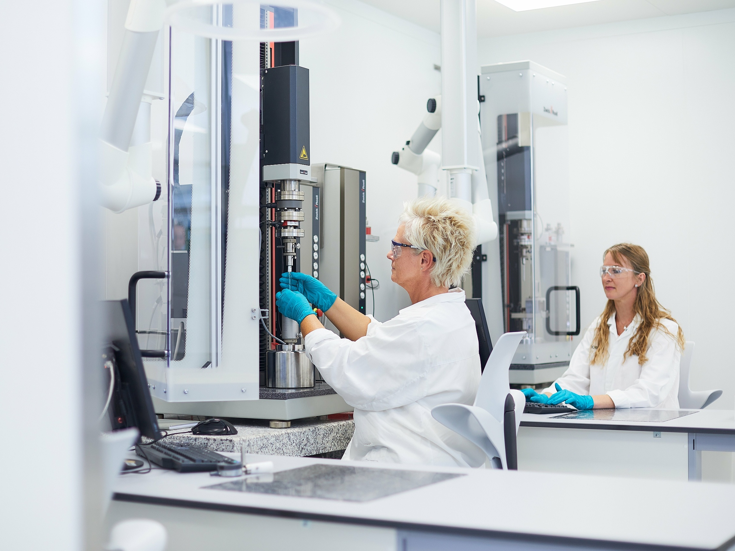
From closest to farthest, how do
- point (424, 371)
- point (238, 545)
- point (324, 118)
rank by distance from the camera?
1. point (238, 545)
2. point (424, 371)
3. point (324, 118)

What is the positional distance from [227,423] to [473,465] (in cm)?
71

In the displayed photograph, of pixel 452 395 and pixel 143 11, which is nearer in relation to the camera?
pixel 143 11

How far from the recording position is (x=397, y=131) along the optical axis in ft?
15.7

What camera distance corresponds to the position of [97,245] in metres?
0.63

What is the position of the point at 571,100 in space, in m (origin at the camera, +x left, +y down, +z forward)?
(-1.35, -1.16, 5.13)

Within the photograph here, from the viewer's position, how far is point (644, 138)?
193 inches

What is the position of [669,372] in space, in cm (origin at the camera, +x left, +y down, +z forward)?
(-122, 39, 314)

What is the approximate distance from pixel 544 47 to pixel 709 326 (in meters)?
2.09

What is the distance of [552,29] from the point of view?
5.12 meters

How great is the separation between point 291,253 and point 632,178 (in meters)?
3.17

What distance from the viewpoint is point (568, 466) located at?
2.68m

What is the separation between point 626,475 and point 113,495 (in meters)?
2.13

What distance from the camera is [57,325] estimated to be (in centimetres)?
67

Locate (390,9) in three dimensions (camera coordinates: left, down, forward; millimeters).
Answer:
(-137, -1609, 4667)

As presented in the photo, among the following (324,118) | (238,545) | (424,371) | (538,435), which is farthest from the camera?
(324,118)

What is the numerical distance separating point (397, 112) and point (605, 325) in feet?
6.72

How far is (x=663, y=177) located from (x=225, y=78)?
340 centimetres

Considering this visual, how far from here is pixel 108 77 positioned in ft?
7.57

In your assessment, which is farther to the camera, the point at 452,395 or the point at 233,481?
the point at 452,395

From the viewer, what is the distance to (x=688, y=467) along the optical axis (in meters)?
2.50

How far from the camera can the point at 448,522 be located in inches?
44.9
